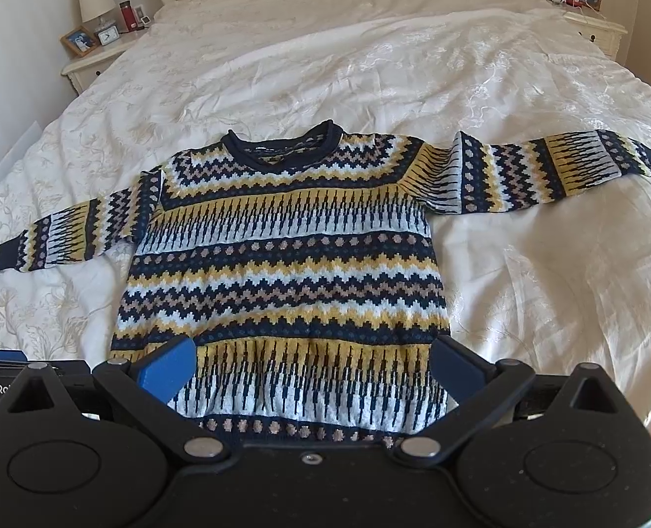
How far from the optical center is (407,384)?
325 mm

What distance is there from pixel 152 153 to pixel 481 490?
67.4cm

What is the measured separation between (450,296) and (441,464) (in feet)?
1.149

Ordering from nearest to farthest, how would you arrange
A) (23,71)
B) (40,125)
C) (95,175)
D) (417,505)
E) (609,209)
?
(417,505) < (609,209) < (95,175) < (23,71) < (40,125)

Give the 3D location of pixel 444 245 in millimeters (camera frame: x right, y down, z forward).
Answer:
(142, -22, 425)

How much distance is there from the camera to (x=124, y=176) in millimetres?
563

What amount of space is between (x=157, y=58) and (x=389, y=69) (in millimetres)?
732

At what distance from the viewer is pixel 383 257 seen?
1.347 ft

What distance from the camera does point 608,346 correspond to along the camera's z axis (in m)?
0.270

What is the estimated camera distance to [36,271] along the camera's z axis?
470mm

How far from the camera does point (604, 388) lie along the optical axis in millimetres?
67

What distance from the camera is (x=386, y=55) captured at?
729 mm

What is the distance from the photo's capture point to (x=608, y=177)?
13.79 inches

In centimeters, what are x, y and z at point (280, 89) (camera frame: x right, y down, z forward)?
(-9.0, -35.3, 68.3)

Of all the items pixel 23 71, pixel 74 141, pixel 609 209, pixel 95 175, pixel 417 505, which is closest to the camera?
pixel 417 505

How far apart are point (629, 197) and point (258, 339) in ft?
1.520

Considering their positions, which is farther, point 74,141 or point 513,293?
point 74,141

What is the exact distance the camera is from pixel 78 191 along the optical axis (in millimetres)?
553

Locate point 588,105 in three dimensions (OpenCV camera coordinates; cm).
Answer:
(51.7, -30.4, 53.2)

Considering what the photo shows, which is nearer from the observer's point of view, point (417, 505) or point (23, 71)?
point (417, 505)

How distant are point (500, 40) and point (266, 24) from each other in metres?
0.721

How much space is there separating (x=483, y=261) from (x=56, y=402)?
42.1cm

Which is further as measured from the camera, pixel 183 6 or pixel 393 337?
pixel 183 6
